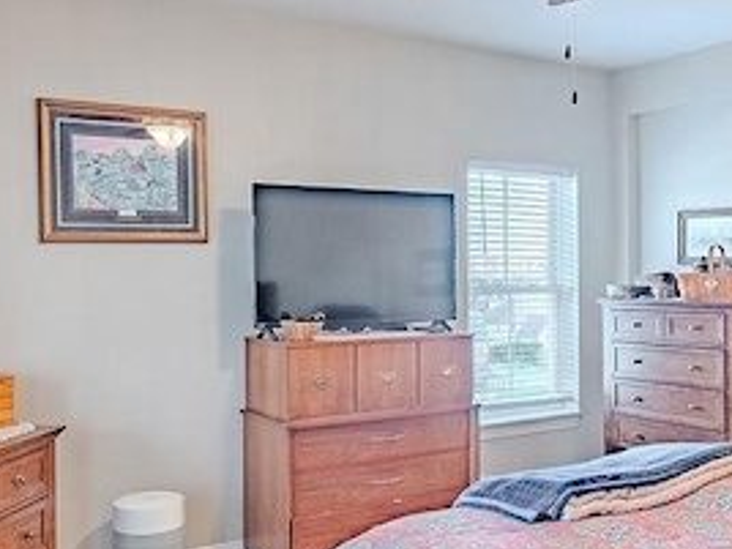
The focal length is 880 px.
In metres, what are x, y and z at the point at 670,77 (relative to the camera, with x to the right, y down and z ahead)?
(1.81, -1.17, 5.23)

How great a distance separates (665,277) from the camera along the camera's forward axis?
482cm

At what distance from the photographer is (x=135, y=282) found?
3.96 meters

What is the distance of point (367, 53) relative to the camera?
182 inches

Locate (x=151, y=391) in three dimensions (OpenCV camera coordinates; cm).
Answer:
(-97, 53, 398)

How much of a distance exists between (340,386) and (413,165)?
57.4 inches

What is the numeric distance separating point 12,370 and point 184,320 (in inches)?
30.7

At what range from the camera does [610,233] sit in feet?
18.5

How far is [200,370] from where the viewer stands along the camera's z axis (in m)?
4.12

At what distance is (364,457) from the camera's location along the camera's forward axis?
3.98 meters

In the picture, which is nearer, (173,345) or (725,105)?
(173,345)

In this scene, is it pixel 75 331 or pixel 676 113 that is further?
pixel 676 113

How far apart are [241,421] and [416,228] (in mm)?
1292

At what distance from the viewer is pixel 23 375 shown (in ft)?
12.1

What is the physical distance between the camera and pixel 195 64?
4.10 m

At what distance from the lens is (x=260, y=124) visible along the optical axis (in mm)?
4289

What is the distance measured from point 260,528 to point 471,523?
1860 mm

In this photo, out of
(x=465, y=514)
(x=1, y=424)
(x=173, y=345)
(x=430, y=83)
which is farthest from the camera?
(x=430, y=83)

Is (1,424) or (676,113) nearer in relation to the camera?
(1,424)

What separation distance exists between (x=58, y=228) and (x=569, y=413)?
3.21 metres

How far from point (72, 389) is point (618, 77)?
3.82 meters

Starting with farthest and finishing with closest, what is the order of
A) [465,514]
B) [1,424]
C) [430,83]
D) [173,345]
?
[430,83]
[173,345]
[1,424]
[465,514]

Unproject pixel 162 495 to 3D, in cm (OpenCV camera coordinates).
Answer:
(-85, 93, 368)
